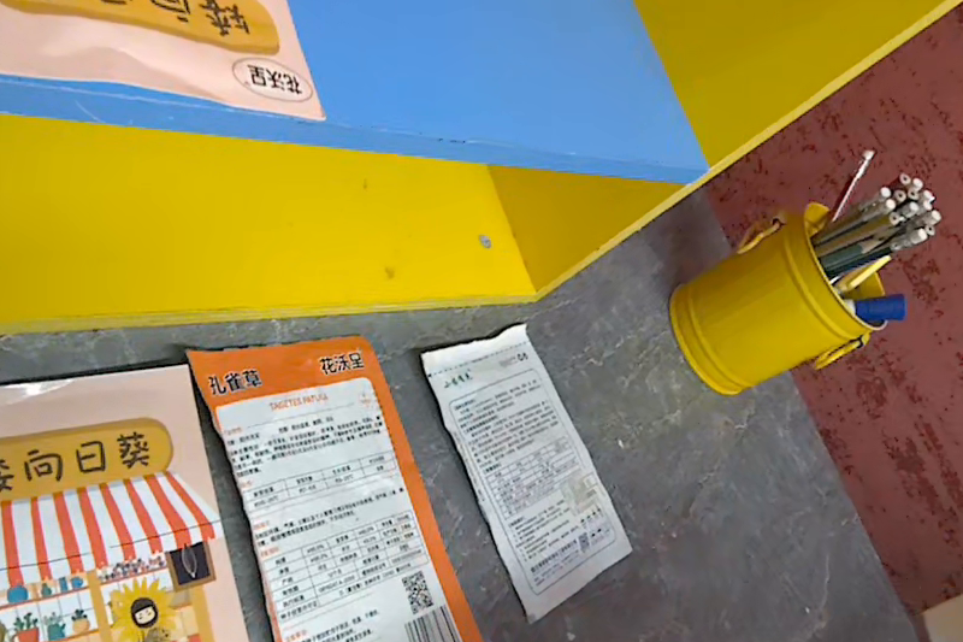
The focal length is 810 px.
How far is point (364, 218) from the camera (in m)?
0.457
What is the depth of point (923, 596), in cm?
71.7
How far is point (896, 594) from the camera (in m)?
0.666
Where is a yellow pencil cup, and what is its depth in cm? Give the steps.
Position in the image: (762, 318)
Edge pixels: (681, 346), (826, 281)
Span in pixels = √((826 - 681)² + (346 - 281)²) = 159 px
Physical span ≈ 10.8 cm
Distance from the camera = focal length · physical span / span in pixels = 810 · 10.8 / 159 = 55.0 cm
